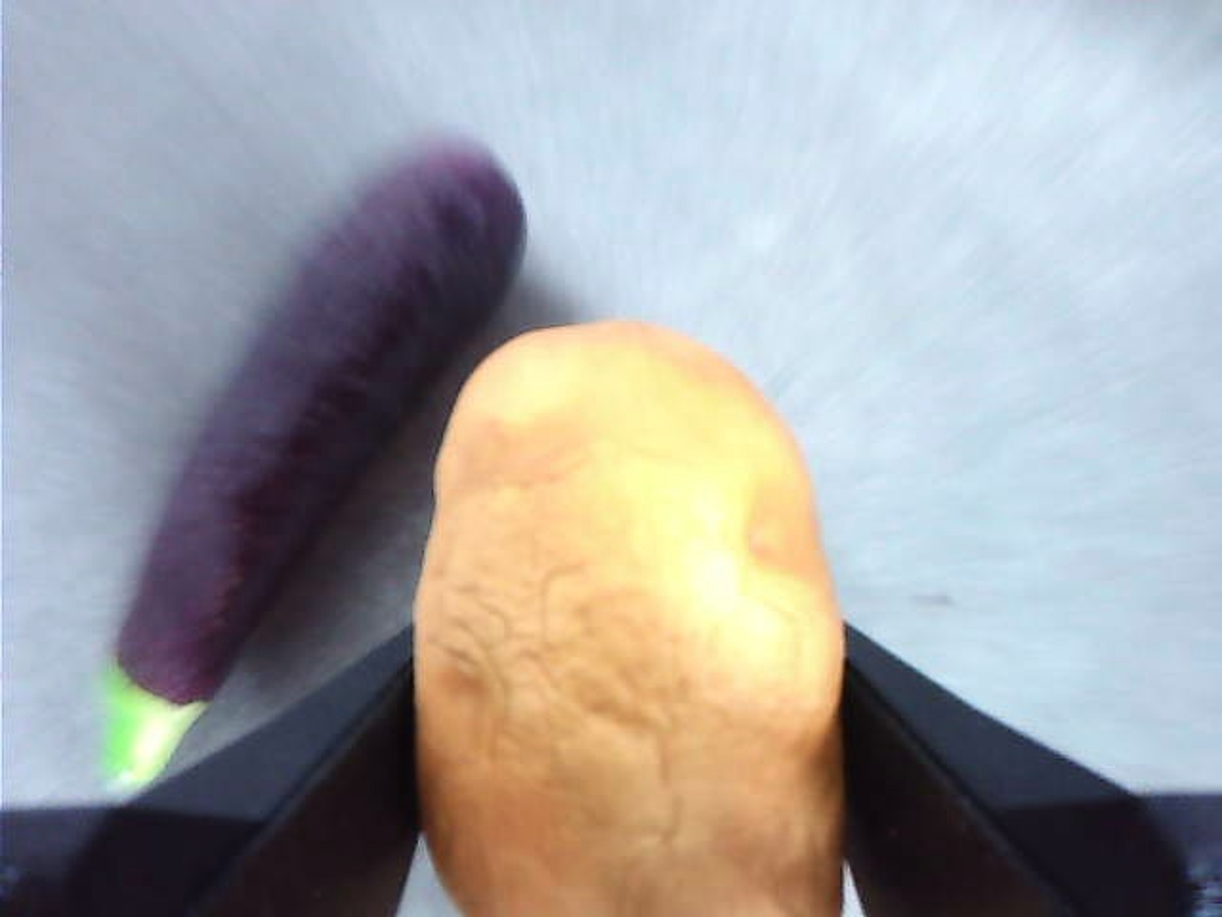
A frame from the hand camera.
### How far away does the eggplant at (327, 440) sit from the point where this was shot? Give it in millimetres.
Maybe 200 millimetres.

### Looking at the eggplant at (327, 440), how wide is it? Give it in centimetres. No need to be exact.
About 4 centimetres across.

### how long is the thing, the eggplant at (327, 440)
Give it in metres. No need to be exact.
Probably 0.15 metres.

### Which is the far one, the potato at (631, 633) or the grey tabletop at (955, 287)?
The grey tabletop is the farther one.

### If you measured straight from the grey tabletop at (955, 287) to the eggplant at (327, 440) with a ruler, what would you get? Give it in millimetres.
~164 millimetres

